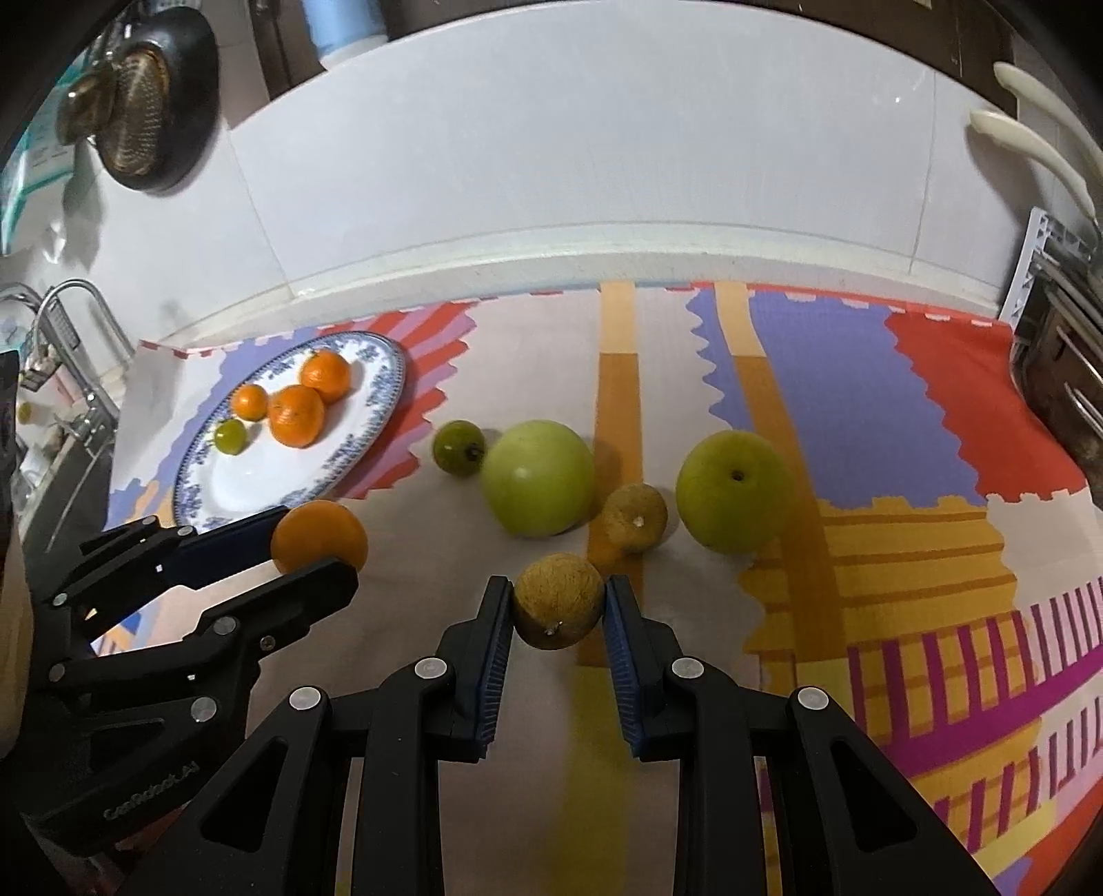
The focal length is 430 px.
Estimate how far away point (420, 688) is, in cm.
7.3
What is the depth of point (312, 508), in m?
0.131
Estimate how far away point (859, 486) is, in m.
0.181
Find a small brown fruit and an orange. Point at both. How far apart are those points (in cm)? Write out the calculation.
Small brown fruit: at (557, 598), depth ≈ 10.8 cm
Orange: at (318, 534), depth ≈ 12.7 cm
Difference in the image plane ≈ 8.2 cm
Depth difference = 12.7 − 10.8 = 1.9 cm
Distance = √(difference in the image plane² + depth difference²) = √(8.2² + 1.9²) = 8.4 cm
